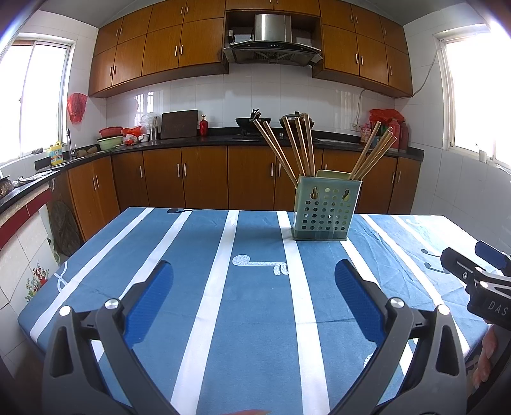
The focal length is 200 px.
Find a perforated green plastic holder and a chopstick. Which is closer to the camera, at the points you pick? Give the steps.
Perforated green plastic holder: pixel (323, 218), depth ≈ 38.2 cm
Chopstick: pixel (357, 163), depth ≈ 32.4 cm
Comparison: 32.4 < 38.2
Answer: chopstick
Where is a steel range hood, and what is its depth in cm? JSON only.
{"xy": [272, 45], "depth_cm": 118.2}
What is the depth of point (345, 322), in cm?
20.7
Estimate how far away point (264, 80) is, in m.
1.674
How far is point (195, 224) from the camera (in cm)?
45.4
